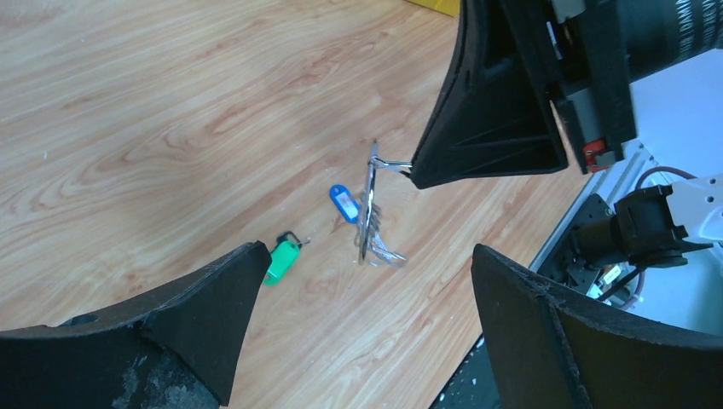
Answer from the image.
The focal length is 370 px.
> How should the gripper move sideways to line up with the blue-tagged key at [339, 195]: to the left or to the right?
Left.
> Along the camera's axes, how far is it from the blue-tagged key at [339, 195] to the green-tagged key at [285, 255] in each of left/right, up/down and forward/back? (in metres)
Left: 0.050 meters, down: 0.060 meters and back: 0.048 meters.
